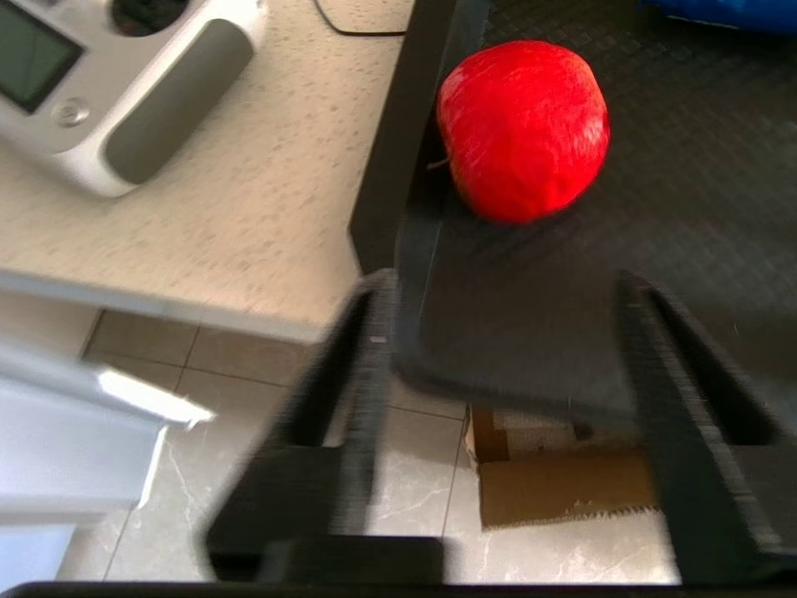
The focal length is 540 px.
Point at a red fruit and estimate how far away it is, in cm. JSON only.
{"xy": [523, 128], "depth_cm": 21.8}
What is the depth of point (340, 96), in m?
0.326
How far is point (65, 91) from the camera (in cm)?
26.6
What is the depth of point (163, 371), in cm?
115.4
